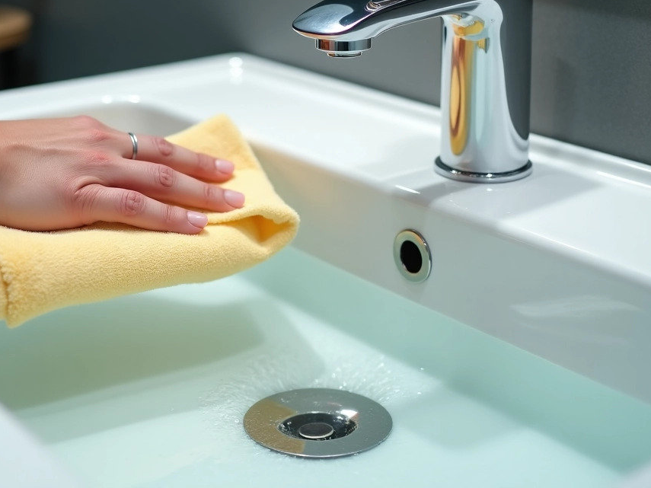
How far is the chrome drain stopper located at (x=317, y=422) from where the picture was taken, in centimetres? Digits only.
80.8
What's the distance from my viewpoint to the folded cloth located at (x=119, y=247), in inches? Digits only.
31.8
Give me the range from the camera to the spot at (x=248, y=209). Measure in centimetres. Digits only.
84.1
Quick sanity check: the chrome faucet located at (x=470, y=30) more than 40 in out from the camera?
no
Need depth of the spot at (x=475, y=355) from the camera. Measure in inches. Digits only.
33.3
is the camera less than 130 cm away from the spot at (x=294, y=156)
yes
